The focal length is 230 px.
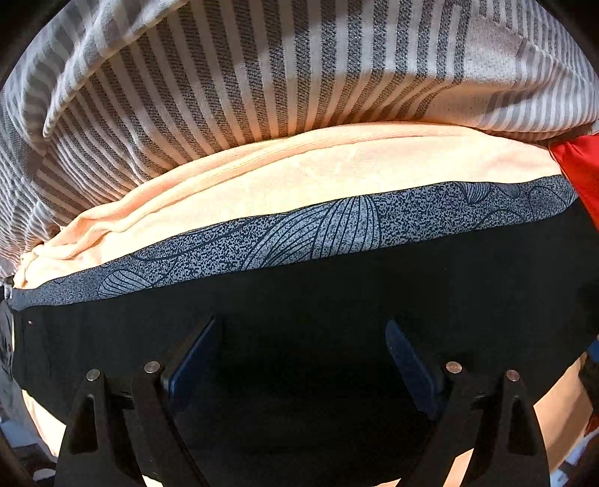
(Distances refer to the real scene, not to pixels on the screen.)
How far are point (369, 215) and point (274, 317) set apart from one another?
8.4 cm

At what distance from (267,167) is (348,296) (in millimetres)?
106

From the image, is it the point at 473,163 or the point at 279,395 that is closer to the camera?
the point at 279,395

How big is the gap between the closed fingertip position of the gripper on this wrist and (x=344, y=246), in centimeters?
4.8

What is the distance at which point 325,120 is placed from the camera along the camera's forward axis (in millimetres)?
144

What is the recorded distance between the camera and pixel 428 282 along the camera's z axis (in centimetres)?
12.2

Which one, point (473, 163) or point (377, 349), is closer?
point (377, 349)

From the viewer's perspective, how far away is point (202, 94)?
0.101 meters

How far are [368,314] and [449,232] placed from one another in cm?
8.1

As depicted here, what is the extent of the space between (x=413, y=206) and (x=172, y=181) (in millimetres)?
182

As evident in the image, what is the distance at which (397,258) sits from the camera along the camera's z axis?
0.130m

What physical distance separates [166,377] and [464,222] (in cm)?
19.0

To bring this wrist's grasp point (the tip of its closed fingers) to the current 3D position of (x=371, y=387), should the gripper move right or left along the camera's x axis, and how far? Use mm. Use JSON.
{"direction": "right", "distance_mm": 36}

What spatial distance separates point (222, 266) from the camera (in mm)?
138

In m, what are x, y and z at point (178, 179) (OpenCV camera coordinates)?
(-0.099, -0.061, 0.159)

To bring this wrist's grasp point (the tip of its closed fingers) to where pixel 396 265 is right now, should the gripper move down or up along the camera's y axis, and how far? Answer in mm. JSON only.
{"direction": "up", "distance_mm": 29}

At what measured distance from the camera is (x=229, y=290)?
132 millimetres

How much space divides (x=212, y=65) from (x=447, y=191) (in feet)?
0.562

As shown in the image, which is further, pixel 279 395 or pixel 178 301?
pixel 178 301

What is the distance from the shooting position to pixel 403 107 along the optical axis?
0.443 feet

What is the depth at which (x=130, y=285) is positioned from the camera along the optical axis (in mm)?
146

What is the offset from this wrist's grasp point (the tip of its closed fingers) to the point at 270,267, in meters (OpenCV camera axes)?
(-0.019, -0.028, 0.004)

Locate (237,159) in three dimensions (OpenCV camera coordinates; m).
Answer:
(-0.049, -0.072, 0.158)

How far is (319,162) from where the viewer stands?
154mm

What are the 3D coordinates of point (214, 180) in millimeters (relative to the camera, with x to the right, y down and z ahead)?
(-67, -57, 160)
